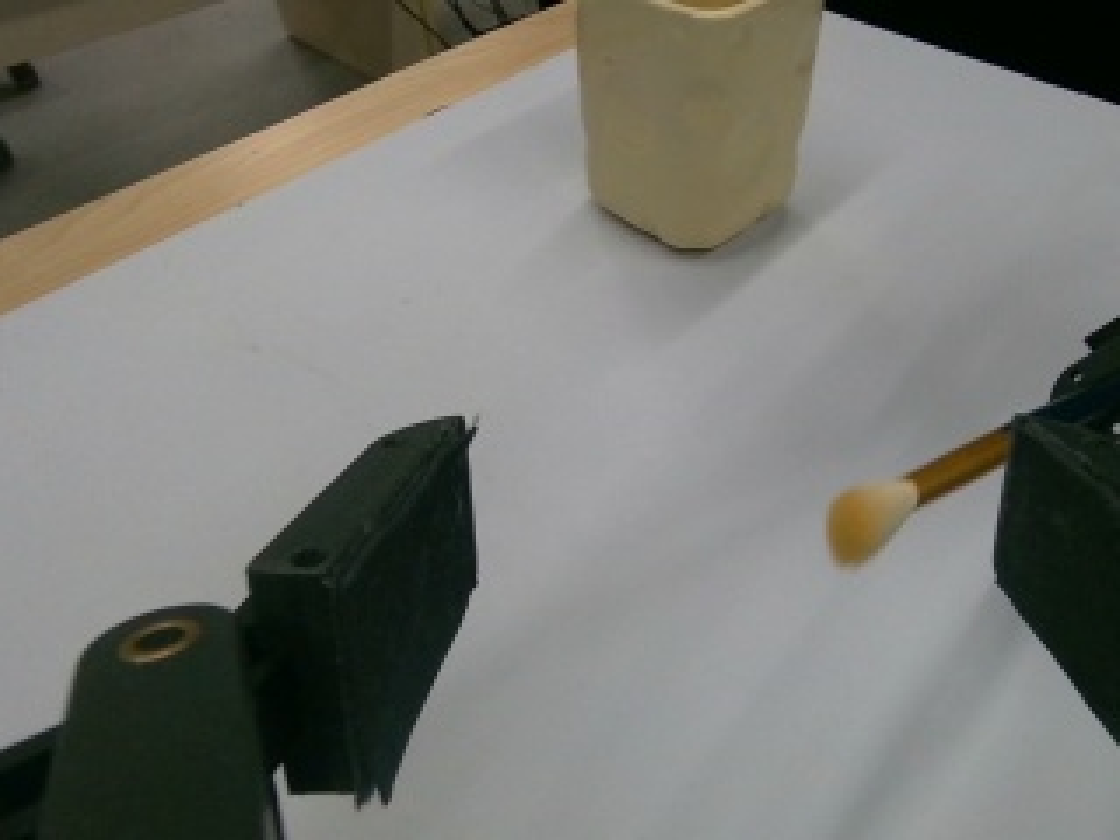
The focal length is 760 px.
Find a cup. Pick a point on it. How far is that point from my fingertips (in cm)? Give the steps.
Where the fingertips would meet: pixel (723, 470), depth: about 11.4 cm
Cup: pixel (698, 106), depth: about 28.7 cm
Forward = object depth - fingertip depth = 28.7 - 11.4 = 17.3 cm
Right of the fingertips: about 0.5 cm
Down from the fingertips: about -12.6 cm
Total distance = sqrt(forward^2 + right^2 + down^2) = sqrt(17.3^2 + 0.5^2 + (-12.6)^2) = 21.4 cm
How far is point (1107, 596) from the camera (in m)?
0.08
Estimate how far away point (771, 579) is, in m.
0.24
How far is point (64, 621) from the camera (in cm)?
23.1
